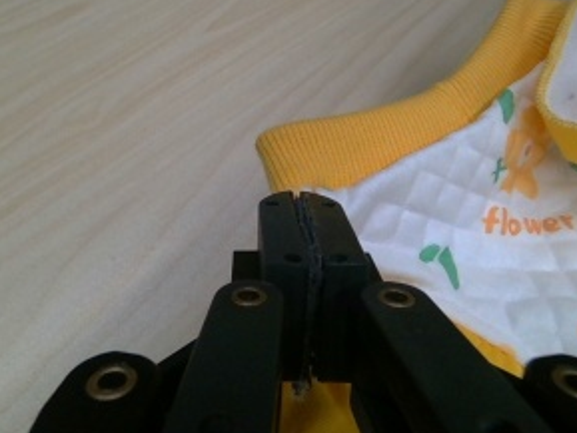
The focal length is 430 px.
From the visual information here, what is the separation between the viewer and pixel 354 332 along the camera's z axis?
0.256 ft

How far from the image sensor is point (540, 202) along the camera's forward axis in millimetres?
139

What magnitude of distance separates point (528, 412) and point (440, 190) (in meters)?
0.081

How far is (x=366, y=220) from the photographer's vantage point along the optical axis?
11.2 cm

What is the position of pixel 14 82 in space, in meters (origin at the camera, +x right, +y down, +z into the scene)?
(-0.127, -0.062, 0.191)

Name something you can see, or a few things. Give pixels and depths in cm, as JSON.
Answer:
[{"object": "collar", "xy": [394, 138], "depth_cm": 12.1}]

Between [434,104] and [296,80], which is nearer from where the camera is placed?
[434,104]

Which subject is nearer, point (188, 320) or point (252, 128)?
point (188, 320)

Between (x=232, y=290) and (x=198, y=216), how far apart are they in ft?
0.340

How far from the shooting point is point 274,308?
6.9 cm

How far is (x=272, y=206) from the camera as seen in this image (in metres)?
0.099

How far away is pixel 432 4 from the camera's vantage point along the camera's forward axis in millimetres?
240

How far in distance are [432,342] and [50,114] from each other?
0.188 meters

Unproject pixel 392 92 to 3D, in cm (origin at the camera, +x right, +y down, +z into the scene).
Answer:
(4.9, -5.9, 21.0)

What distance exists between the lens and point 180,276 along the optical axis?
16.1cm

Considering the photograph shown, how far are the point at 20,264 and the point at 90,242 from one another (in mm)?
26

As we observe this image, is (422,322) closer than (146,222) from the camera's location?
Yes

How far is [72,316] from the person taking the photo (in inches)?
5.94
